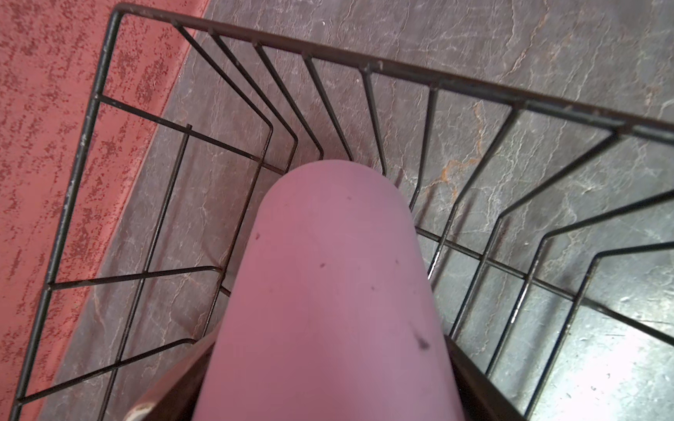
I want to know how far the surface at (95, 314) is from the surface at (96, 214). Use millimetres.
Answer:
120
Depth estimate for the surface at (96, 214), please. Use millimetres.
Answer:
315
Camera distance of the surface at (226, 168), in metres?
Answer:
0.260
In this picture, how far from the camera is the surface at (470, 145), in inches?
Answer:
7.5
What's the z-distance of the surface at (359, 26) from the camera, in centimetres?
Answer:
21.8
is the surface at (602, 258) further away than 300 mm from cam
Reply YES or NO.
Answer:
NO
